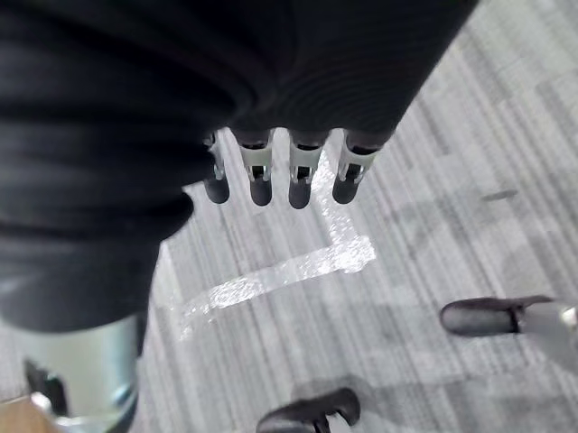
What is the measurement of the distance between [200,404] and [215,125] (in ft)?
2.84

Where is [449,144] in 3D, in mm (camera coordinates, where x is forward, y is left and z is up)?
(542, -333, 164)

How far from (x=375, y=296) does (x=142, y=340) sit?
0.54 m

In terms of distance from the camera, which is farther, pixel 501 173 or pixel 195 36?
pixel 501 173

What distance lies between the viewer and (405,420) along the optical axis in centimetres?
56.3

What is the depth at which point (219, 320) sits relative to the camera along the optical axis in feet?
2.39

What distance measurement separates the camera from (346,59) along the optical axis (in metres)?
0.06

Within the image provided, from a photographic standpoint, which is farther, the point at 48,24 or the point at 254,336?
the point at 254,336

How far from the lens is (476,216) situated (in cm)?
52.4

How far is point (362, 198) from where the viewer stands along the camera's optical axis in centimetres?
59.0

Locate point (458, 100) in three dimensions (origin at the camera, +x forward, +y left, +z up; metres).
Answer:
(0.542, -0.351, 0.248)

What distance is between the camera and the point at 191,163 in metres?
0.07

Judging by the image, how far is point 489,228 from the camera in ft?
1.70

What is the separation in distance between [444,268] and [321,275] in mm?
235

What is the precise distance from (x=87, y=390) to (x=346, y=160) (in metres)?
0.14

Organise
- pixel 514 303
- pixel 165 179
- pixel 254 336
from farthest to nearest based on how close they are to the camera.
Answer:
pixel 254 336 > pixel 514 303 > pixel 165 179

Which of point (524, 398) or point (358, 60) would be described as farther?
point (524, 398)

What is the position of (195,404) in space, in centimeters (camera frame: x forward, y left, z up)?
(76.4, 21.1, -46.6)

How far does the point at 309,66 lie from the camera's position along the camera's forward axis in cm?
6.2

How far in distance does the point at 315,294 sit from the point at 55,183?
611mm

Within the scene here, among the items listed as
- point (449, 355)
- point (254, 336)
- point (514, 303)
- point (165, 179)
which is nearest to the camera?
point (165, 179)

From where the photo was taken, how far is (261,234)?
0.68m

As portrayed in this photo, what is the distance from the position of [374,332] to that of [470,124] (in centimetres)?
44.3
